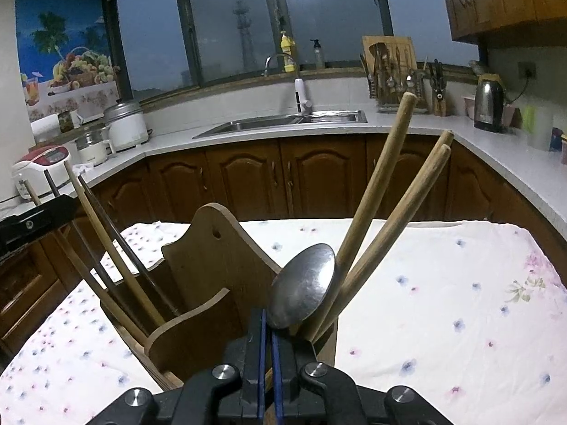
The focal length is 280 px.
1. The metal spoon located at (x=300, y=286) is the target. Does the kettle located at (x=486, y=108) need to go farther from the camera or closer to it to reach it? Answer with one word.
closer
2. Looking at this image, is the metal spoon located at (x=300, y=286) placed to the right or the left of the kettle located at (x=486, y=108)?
left
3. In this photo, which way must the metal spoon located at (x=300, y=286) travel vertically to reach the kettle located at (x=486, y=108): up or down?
up
